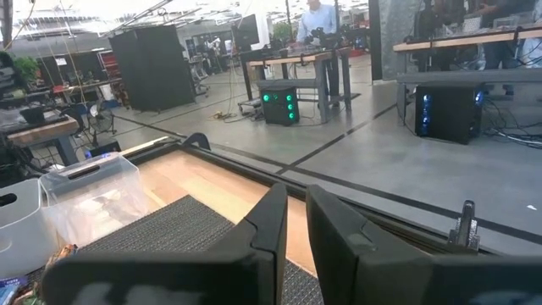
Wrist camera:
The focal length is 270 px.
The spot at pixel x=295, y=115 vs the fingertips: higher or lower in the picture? Higher
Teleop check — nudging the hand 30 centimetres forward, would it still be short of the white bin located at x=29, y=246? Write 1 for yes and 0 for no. 0
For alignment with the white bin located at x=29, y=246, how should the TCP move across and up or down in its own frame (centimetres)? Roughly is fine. Left: 34 centimetres / down: 19 centimetres
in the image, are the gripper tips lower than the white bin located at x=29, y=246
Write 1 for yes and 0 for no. 0
